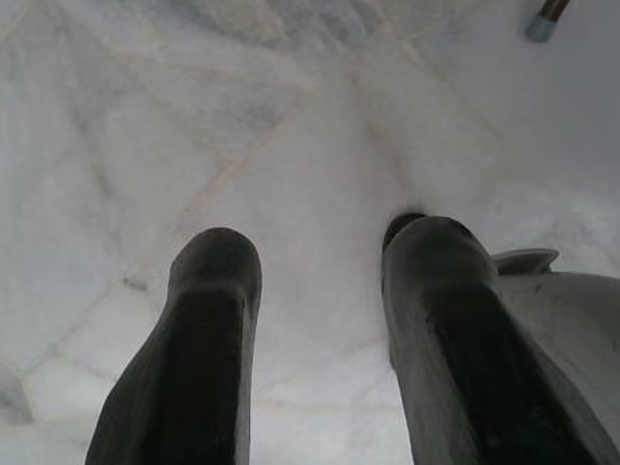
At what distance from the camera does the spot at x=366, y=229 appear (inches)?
23.8 inches
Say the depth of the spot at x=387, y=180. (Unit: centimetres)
60.1 centimetres
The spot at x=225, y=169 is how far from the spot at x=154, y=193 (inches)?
3.4 inches
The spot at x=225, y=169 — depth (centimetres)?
60.6 centimetres
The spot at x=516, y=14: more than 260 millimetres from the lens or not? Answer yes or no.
yes
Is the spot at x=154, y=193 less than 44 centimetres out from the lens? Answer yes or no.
no
